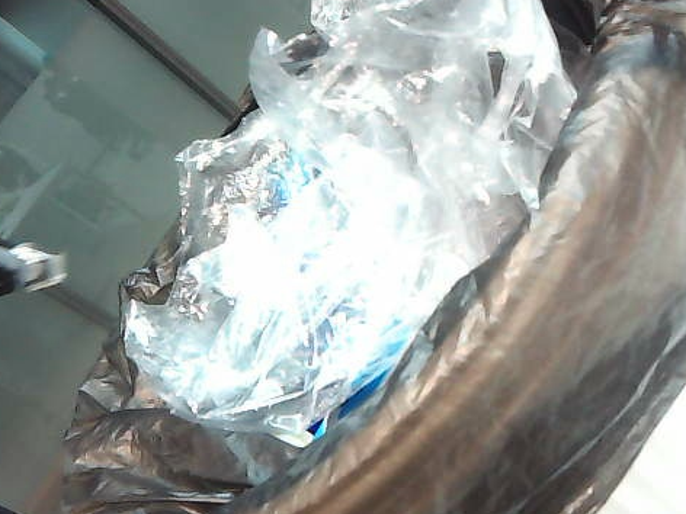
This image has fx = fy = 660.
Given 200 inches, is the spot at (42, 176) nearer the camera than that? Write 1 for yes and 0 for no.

1

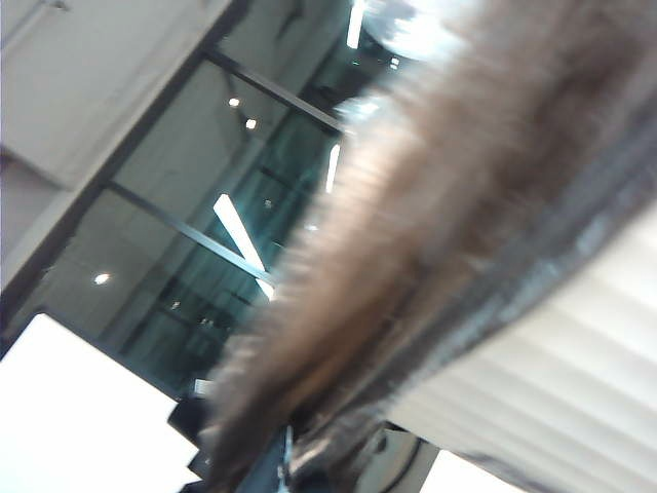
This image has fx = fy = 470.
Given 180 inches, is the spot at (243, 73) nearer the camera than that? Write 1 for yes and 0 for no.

1

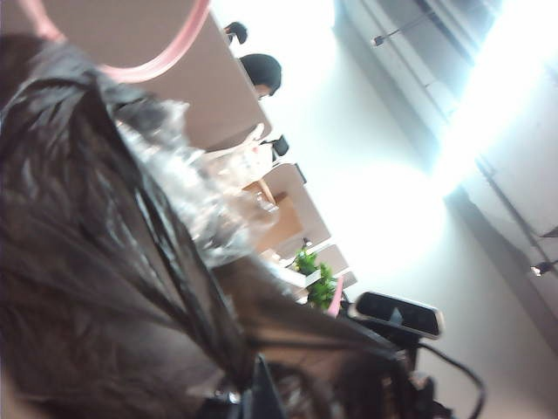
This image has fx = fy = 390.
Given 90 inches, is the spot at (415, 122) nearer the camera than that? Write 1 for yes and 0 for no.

0

